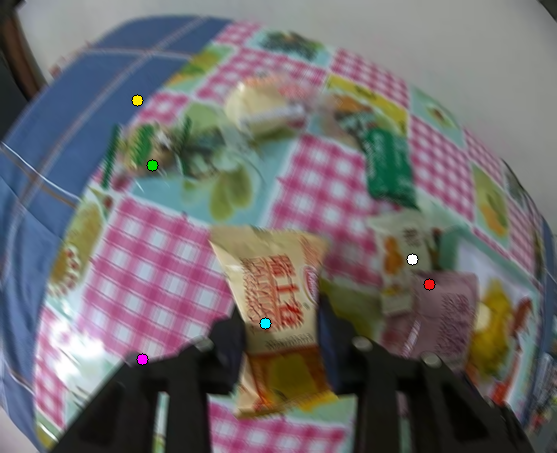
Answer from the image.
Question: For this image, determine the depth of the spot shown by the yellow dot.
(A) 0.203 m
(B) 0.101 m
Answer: A

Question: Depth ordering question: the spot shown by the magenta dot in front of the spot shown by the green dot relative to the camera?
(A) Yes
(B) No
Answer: A

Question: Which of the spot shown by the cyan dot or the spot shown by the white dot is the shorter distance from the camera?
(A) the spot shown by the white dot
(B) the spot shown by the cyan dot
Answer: B

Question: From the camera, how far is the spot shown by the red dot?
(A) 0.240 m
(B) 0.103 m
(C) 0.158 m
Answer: B

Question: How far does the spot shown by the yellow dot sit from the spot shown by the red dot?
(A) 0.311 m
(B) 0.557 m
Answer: A

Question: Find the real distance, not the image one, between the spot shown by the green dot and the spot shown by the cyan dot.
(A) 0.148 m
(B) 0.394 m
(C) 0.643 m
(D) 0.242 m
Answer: A

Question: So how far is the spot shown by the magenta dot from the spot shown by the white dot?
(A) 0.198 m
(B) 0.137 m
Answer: A

